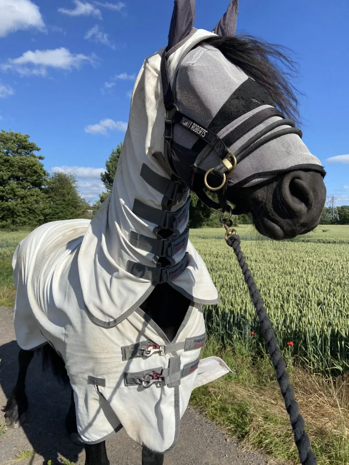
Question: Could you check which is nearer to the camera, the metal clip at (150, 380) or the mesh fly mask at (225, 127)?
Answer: the mesh fly mask

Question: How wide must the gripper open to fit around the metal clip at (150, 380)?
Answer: 0.05 m

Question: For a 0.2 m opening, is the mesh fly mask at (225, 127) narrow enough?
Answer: no

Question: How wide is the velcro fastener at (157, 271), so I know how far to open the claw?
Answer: 0.05 m

